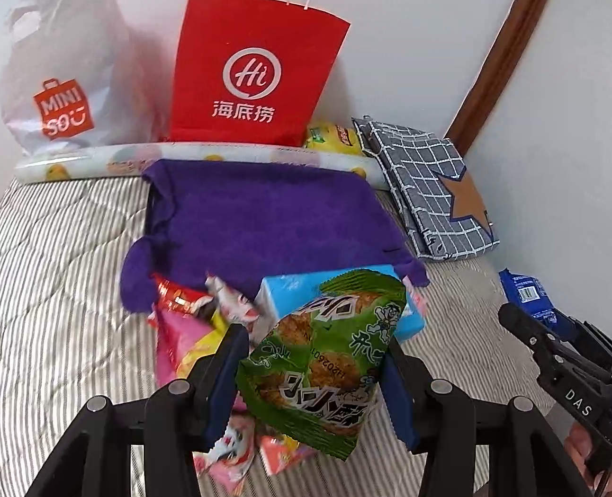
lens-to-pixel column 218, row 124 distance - 16.3 inches
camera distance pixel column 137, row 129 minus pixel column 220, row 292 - 5.0 inches
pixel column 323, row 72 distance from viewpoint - 15.0 inches
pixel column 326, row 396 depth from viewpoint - 3.8 inches
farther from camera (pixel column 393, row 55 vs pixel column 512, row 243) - pixel column 512, row 243
